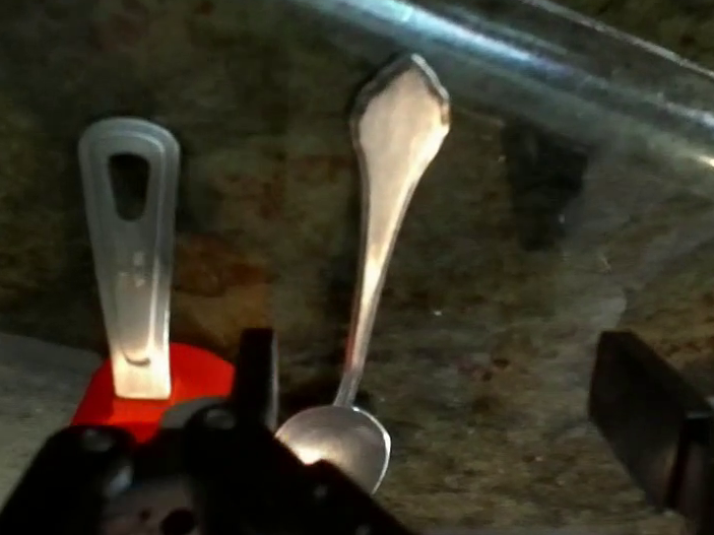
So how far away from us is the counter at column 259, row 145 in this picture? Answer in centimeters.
15.5 centimeters

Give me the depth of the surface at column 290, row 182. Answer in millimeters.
163 millimeters

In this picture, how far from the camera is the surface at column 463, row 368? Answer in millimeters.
217 millimeters

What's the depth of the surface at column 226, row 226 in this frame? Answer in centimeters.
17.2 centimeters

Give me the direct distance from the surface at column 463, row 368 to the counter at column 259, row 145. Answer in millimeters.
97 millimeters

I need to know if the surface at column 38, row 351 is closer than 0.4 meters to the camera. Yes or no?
yes

